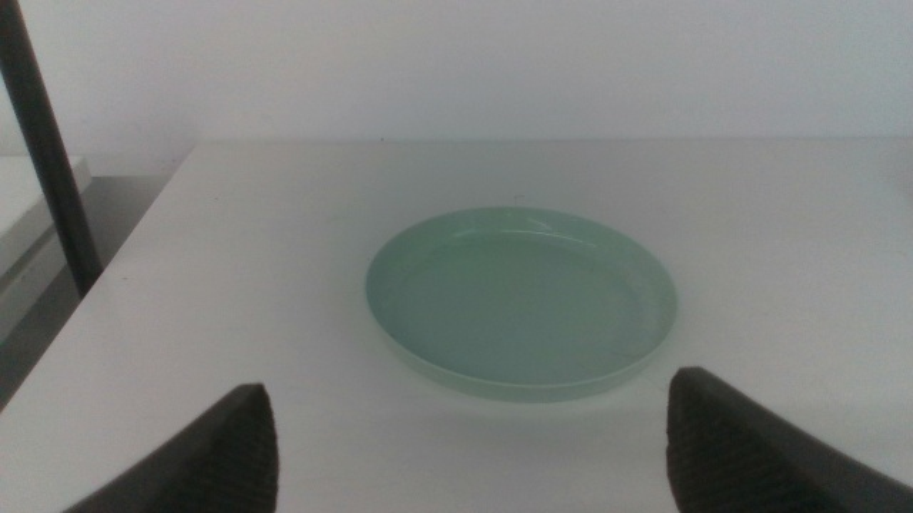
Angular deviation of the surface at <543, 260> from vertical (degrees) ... 89 degrees
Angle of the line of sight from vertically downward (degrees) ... 59 degrees
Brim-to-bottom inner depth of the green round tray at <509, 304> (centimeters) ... 1.4 cm
